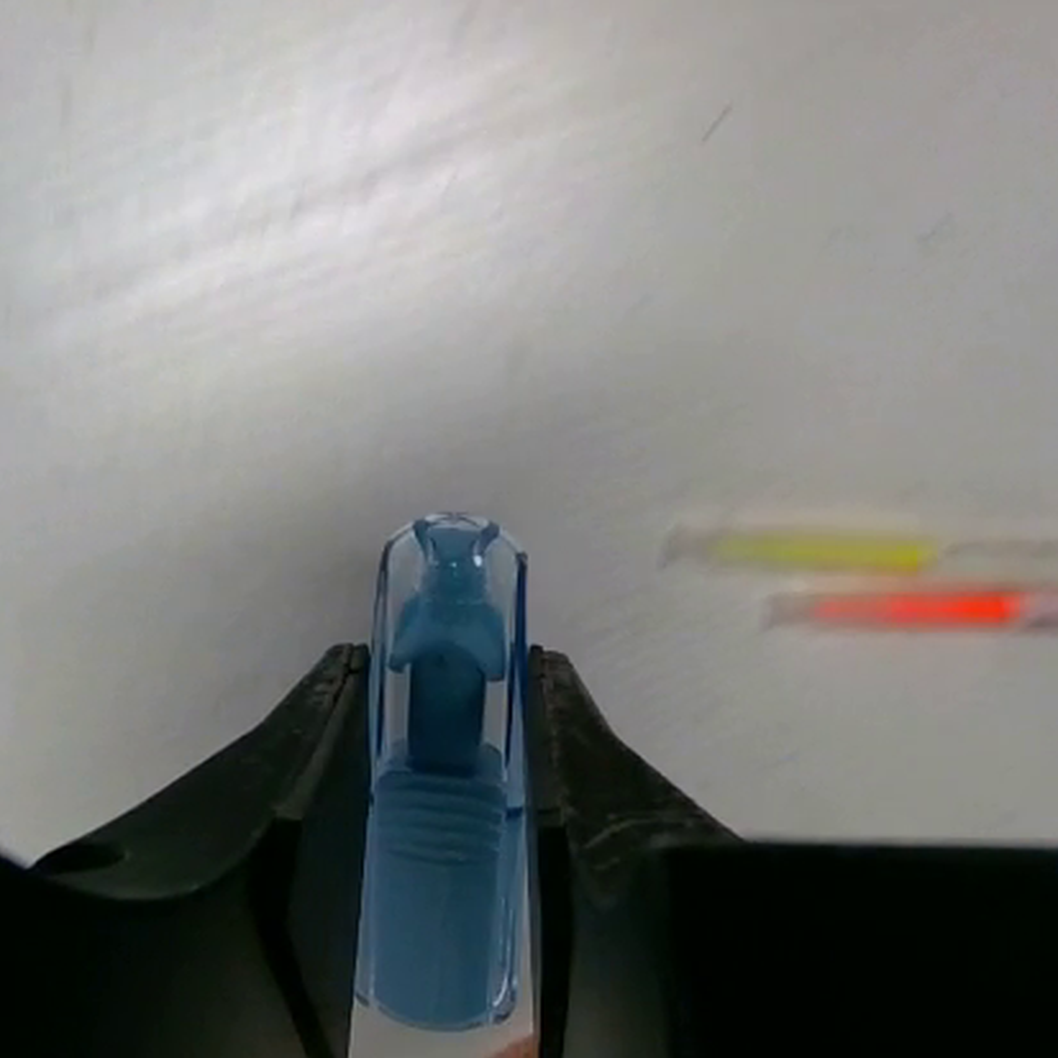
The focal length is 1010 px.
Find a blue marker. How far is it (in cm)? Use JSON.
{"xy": [447, 639], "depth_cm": 13.8}
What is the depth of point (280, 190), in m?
0.189
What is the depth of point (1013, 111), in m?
0.205
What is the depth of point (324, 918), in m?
0.100
